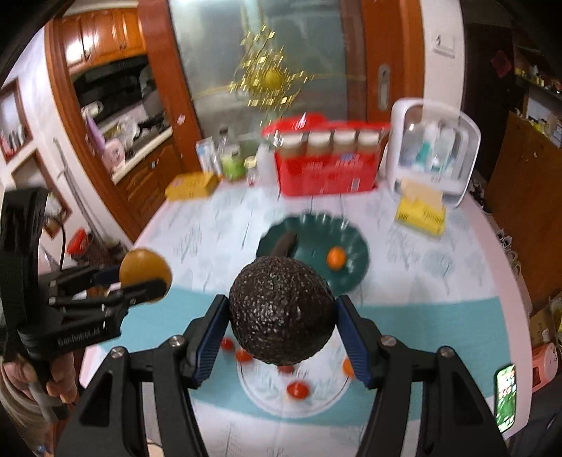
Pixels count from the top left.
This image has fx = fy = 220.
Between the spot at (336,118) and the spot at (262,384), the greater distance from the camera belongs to the spot at (336,118).
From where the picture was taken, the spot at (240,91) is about 58 centimeters away.
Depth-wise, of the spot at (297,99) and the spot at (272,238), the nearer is the spot at (272,238).
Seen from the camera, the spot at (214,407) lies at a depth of 28 centimeters.
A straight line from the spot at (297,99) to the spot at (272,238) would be 46 centimeters long.
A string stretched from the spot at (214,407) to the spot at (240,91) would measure 84 centimeters.
